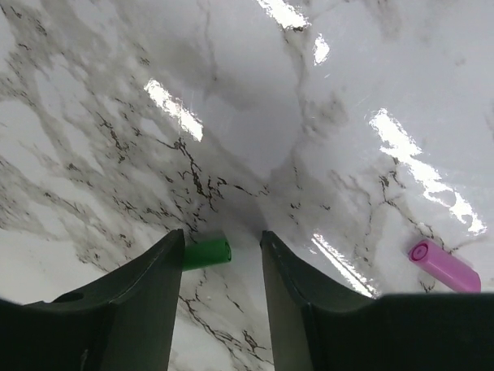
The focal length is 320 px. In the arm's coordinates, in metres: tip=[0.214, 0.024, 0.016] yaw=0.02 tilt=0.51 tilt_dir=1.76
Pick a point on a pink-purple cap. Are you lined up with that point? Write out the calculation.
Pink-purple cap: at (444, 265)
Going straight down, the gripper lands at: (223, 235)
Offset right in the picture ≈ 0.101 m
Offset up in the picture ≈ -0.007 m
Picture right, in the arm's axes = (cos(yaw), sin(yaw)) = (cos(0.02), sin(0.02)) = (1.000, 0.020)
Picture up, in the arm's axes = (-sin(yaw), cos(yaw)) = (-0.020, 1.000)
Move = offset right · picture right + offset up · picture up = 0.101 · (1.000, 0.020) + (-0.007) · (-0.020, 1.000) = (0.101, -0.005) m
New position = tip + move = (0.214, 0.024) + (0.101, -0.005) = (0.315, 0.019) m
Distance to move = √(0.101² + (-0.005)²) = 0.101 m
Lined up (within 0.02 m)? 0.101 ≥ 0.02, so no
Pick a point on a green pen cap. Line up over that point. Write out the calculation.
Green pen cap: at (208, 253)
Going straight down, the gripper lands at: (223, 235)
Offset right in the picture ≈ -0.006 m
Offset up in the picture ≈ -0.007 m
Picture right, in the arm's axes = (cos(yaw), sin(yaw)) = (cos(0.02), sin(0.02)) = (1.000, 0.020)
Picture up, in the arm's axes = (-sin(yaw), cos(yaw)) = (-0.020, 1.000)
Move = offset right · picture right + offset up · picture up = -0.006 · (1.000, 0.020) + (-0.007) · (-0.020, 1.000) = (-0.006, -0.007) m
New position = tip + move = (0.214, 0.024) + (-0.006, -0.007) = (0.208, 0.017) m
Distance to move = √((-0.006)² + (-0.007)²) = 0.009 m
Already lined up (within 0.02 m)? 0.009 < 0.02, so yes
